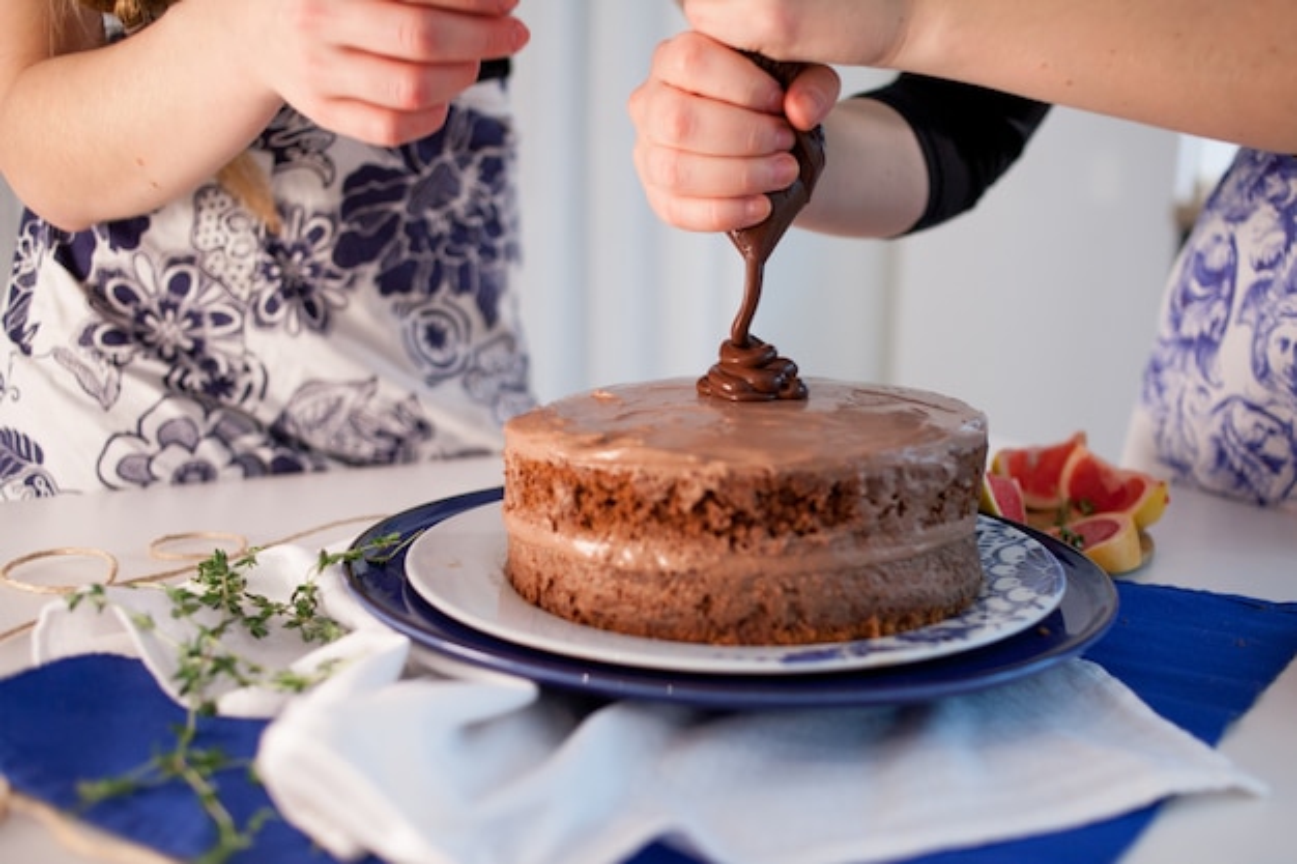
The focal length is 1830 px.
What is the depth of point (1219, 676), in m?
0.714
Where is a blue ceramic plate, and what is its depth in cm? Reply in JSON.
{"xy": [722, 688], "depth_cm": 63.0}
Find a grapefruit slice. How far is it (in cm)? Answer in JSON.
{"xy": [1113, 490], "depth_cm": 92.0}
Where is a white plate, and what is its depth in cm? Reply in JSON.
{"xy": [500, 614], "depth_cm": 69.6}
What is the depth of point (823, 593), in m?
0.694
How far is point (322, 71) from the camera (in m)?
0.805
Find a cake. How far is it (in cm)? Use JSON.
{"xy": [744, 512], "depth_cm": 68.6}
